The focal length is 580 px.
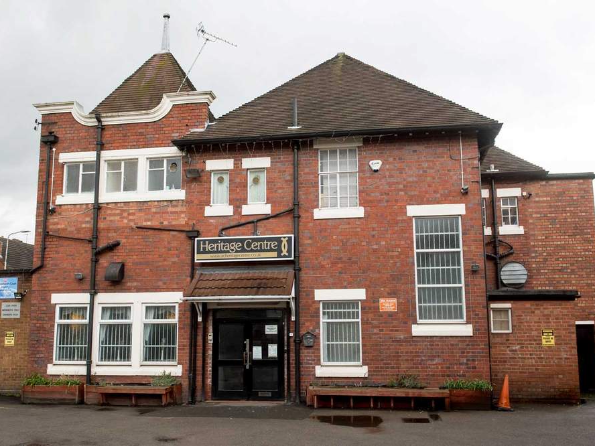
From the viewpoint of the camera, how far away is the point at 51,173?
1625cm

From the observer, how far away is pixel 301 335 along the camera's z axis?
1421 cm

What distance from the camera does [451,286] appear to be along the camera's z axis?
46.2 feet

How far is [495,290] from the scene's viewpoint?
581 inches

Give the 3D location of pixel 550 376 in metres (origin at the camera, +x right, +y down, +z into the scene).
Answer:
(6.06, 3.67, 14.06)

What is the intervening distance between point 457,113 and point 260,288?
6672 millimetres

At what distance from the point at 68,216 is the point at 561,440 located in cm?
1290

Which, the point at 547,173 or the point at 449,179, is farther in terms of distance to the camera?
the point at 547,173

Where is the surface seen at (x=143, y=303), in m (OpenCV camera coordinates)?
(-3.99, 2.07, 15.10)

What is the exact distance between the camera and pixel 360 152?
15.0 meters

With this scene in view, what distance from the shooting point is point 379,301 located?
14.2 metres

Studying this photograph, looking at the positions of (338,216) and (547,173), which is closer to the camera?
(338,216)

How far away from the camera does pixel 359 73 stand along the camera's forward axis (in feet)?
57.5

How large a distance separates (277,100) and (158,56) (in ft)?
14.6

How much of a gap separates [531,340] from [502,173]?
6.19m

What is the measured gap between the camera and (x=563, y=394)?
13980 mm

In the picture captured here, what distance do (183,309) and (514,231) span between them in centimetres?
1049

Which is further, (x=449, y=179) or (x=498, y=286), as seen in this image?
(x=498, y=286)

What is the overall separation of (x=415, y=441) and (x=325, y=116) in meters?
8.90

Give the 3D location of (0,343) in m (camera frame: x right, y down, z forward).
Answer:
(-8.39, 3.41, 16.39)

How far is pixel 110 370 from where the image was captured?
14.9 m
